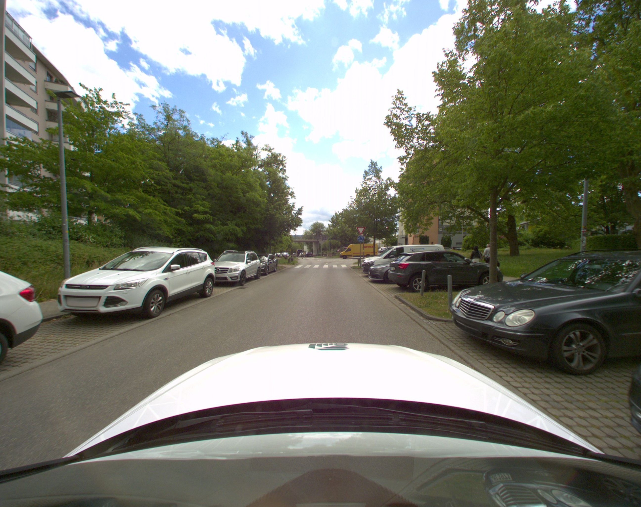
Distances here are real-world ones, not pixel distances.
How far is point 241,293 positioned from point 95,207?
812 cm

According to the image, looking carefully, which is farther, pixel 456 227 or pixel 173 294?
pixel 456 227

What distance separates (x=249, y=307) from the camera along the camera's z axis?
7020 mm

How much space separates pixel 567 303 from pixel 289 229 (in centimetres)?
2077

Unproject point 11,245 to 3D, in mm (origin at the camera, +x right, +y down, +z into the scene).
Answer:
(-9223, -177, 7049)

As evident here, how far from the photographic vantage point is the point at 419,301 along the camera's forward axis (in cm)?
674

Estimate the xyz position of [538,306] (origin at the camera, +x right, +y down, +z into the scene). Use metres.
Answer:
(2.75, 0.69, 3.09)

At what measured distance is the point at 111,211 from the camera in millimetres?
10933

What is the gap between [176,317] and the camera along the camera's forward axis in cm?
607

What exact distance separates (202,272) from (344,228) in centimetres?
4754

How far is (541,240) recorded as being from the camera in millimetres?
34820

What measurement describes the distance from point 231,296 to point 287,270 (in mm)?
12501

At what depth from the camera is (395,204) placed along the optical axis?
2156cm

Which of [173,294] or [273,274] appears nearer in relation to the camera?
[173,294]

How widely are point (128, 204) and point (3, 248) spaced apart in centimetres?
591

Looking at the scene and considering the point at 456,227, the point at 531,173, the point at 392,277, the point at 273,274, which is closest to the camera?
the point at 531,173

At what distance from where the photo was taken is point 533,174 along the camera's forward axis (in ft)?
18.7

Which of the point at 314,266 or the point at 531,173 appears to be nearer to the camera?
the point at 531,173

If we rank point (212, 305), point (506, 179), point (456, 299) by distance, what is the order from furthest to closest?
point (212, 305), point (506, 179), point (456, 299)

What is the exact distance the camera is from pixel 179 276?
22.2ft

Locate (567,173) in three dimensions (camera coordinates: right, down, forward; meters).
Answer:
(5.12, -1.64, 5.06)

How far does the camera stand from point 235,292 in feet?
32.0

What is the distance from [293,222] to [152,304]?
1571 cm
